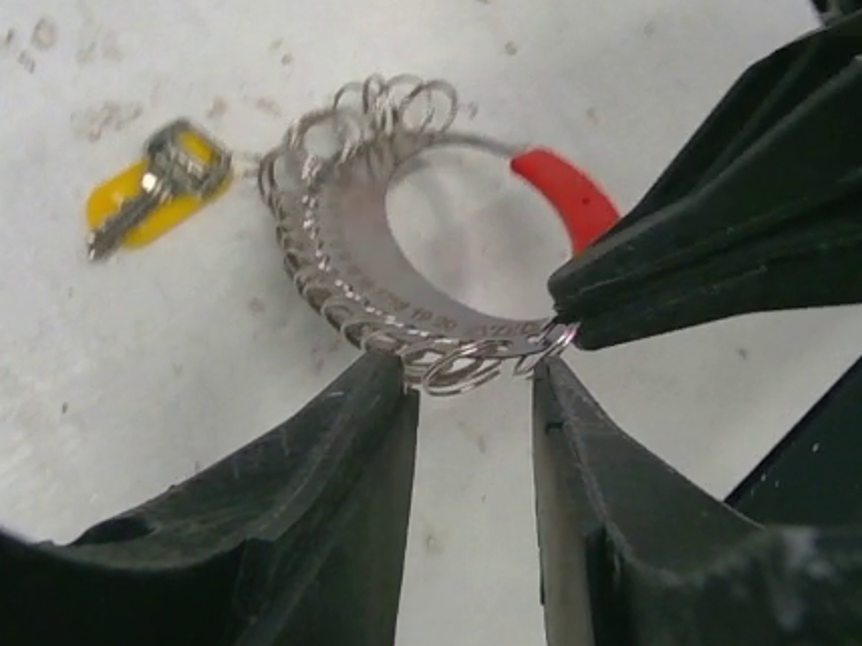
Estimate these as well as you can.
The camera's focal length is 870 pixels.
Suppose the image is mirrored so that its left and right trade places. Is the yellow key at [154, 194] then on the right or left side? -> right
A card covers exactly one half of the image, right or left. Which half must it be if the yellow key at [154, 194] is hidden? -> left
